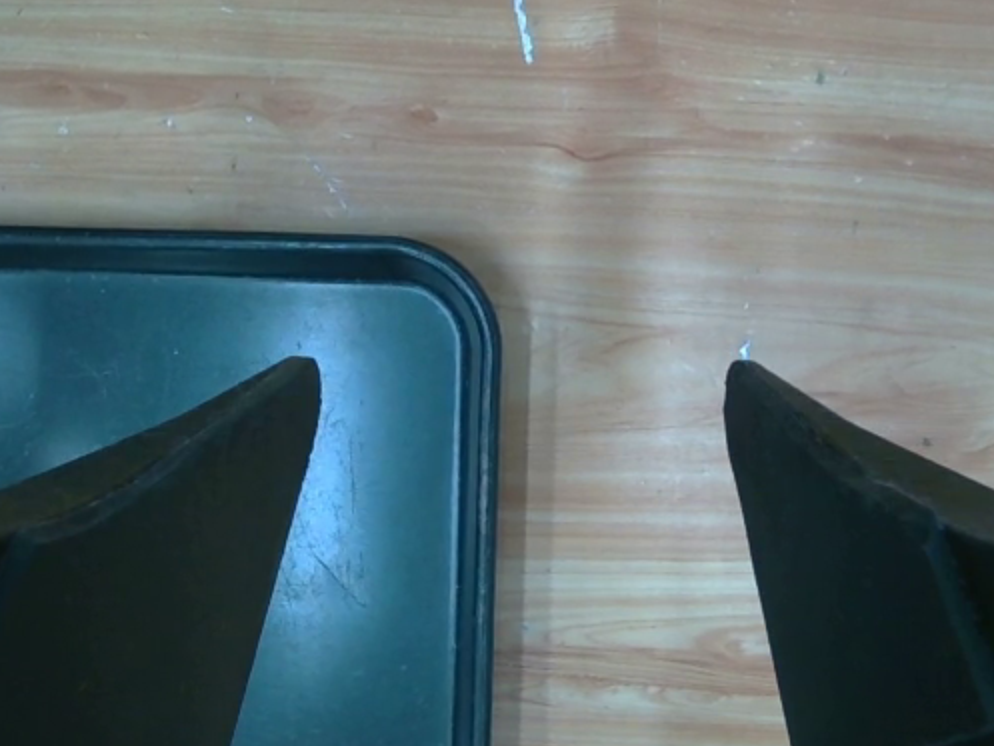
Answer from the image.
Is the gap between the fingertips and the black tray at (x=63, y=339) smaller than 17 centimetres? no
